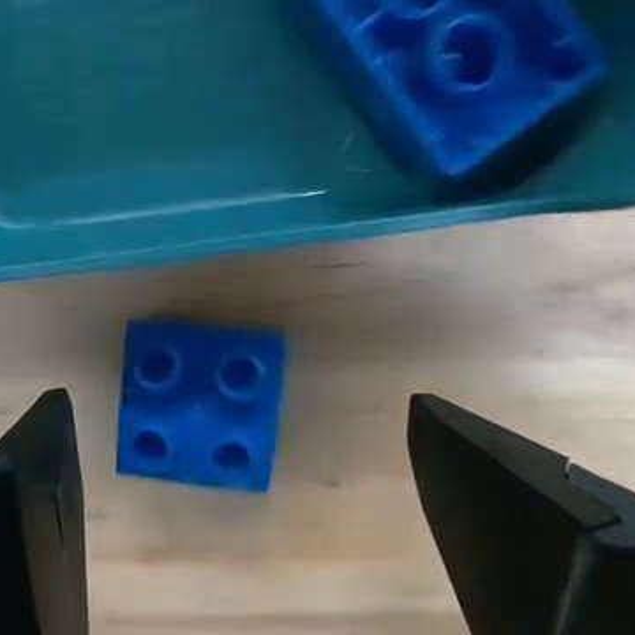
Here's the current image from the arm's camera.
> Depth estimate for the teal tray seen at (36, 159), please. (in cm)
13.4 cm from the camera.
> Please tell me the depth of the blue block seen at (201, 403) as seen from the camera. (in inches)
Maybe 4.7 in.
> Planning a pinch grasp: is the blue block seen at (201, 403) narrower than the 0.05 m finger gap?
yep
